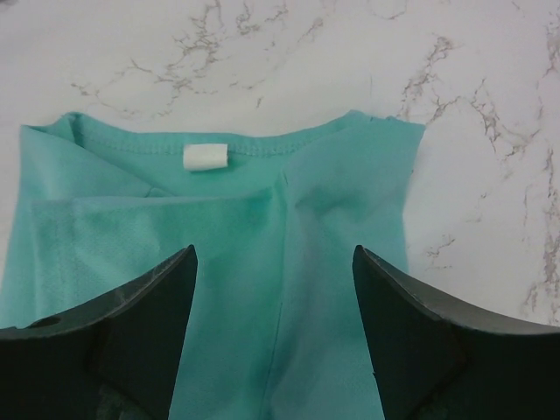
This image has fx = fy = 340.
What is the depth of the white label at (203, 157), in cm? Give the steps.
Real size ≈ 2.6 cm
Edge pixels: (183, 157), (228, 157)
Apparent size = 228 - 183 = 45 px
Depth = focal length * real size / apparent size = 340 * 2.6 / 45 = 19.6 cm
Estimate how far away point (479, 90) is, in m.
0.216
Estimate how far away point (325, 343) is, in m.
0.169
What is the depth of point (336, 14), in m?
0.234
